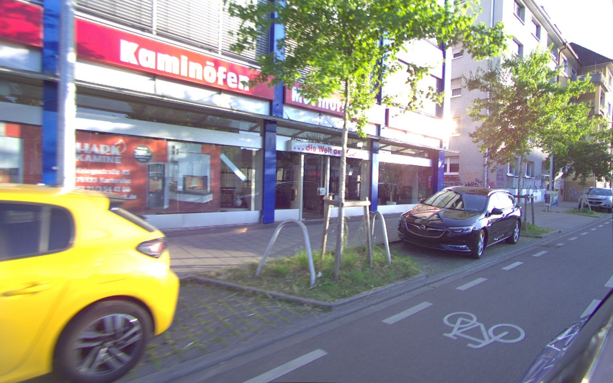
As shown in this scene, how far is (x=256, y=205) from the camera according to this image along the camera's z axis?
991 centimetres

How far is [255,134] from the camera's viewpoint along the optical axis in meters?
9.33

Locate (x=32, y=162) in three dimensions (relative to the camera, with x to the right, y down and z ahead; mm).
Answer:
(-5311, -475, 6233)

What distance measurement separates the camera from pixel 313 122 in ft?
30.3

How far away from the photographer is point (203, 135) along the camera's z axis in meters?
8.32

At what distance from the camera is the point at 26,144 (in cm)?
614

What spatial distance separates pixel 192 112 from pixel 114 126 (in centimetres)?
220

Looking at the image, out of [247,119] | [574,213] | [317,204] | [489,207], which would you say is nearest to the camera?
[489,207]

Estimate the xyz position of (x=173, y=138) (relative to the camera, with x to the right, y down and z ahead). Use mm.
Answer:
(-3217, -1199, 7920)

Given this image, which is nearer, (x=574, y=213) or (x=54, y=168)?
(x=54, y=168)

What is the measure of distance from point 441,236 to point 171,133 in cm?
666

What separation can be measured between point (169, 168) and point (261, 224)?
2.97m

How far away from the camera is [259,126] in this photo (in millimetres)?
9760

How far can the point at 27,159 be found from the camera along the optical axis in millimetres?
6049

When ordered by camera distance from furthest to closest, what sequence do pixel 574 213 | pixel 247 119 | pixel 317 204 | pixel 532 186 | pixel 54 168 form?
1. pixel 532 186
2. pixel 574 213
3. pixel 317 204
4. pixel 247 119
5. pixel 54 168

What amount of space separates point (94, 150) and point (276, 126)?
191 inches

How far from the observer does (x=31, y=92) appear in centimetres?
701

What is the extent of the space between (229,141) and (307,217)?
3783 millimetres

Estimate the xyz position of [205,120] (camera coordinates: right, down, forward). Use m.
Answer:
(-3.01, -2.01, 9.82)

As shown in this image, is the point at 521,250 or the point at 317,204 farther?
the point at 317,204

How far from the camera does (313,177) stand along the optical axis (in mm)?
15228

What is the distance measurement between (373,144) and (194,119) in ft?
22.6

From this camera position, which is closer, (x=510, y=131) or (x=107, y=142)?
(x=107, y=142)
